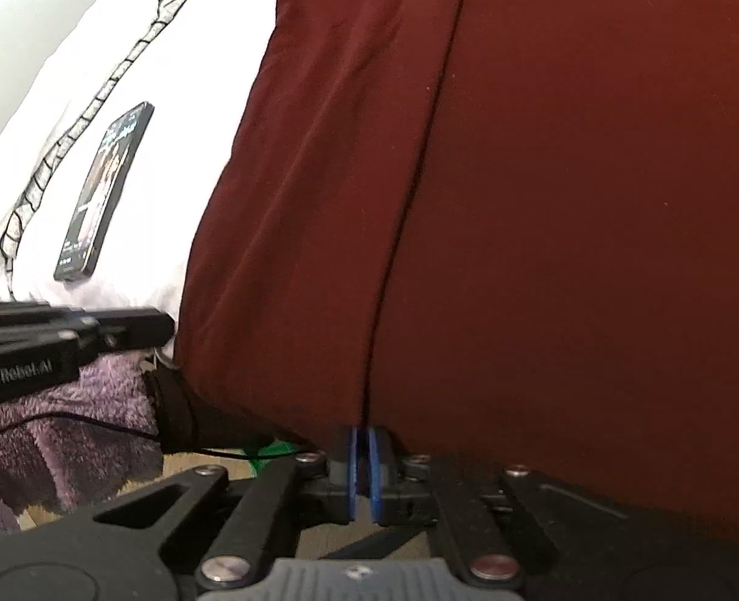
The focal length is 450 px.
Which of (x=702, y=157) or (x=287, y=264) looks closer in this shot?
(x=702, y=157)

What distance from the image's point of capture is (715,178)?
0.113 meters

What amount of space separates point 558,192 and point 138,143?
302 millimetres

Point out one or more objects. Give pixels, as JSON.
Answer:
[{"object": "black cord", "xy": [96, 422]}, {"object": "purple rug", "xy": [53, 423]}]

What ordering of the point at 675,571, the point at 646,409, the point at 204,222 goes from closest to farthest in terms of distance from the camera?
the point at 675,571
the point at 646,409
the point at 204,222

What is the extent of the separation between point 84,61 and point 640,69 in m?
0.523

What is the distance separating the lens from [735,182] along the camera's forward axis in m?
0.109

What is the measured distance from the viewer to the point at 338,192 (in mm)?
176

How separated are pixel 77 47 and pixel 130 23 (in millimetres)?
83

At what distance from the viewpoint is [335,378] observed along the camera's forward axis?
0.505ft

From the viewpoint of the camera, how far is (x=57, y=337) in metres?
0.153

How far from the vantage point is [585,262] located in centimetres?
12.7

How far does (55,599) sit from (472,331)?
0.126m

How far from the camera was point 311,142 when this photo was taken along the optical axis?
18.5cm

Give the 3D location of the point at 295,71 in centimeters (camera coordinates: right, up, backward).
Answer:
(-3.8, 12.1, -21.7)

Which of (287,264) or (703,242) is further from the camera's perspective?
(287,264)

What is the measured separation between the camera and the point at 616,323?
0.388 ft

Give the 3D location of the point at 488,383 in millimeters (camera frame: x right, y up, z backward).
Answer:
(35, -24, -131)
